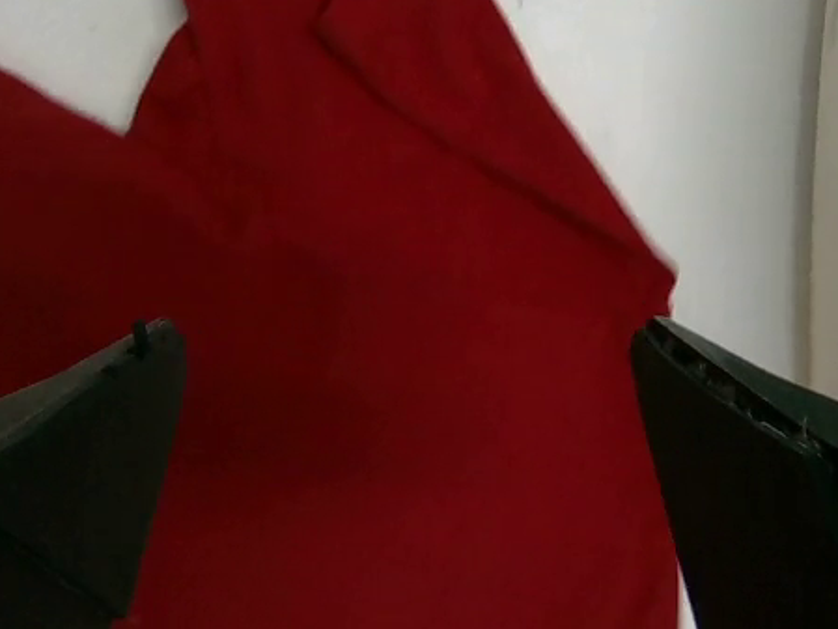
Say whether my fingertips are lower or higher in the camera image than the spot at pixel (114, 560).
higher
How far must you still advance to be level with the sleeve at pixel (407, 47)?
15.0 cm
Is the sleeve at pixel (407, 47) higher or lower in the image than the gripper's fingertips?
higher
